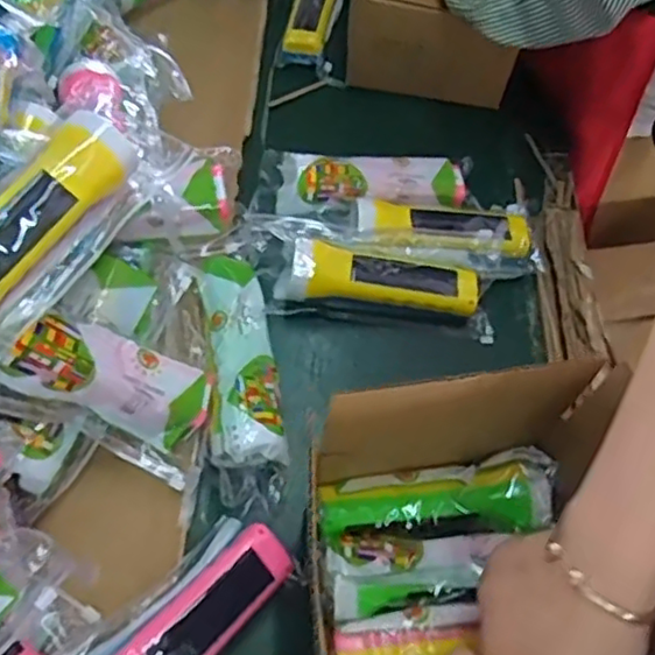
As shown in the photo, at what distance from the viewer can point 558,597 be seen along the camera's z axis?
36.5 centimetres

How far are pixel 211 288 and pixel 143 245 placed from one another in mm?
63

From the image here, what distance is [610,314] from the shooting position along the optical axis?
72.7 cm

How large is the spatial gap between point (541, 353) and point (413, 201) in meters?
0.18

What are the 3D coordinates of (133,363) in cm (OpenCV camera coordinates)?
(-13.1, 2.4, 49.5)

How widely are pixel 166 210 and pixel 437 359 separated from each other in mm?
268

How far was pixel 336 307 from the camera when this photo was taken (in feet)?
2.04

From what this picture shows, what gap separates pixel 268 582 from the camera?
1.616 ft

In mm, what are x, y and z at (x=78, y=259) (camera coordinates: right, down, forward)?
(-156, -43, 457)

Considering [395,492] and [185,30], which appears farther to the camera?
[185,30]

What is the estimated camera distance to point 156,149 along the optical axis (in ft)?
1.84

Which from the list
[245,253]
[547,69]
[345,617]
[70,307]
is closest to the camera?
[345,617]

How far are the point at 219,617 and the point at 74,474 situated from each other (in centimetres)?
14.2

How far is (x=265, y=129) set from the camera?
2.351 ft

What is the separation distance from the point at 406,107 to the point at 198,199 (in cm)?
31.2

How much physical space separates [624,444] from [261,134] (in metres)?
0.49

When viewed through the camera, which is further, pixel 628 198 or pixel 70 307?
pixel 628 198

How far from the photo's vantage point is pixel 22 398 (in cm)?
45.4

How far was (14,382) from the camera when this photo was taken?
1.462 ft

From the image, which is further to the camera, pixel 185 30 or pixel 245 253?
pixel 185 30

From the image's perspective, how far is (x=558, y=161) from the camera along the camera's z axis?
736 mm

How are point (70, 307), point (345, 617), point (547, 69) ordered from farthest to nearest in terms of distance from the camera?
point (547, 69)
point (70, 307)
point (345, 617)

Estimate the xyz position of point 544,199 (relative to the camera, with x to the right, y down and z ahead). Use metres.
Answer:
(0.216, -0.127, 0.714)
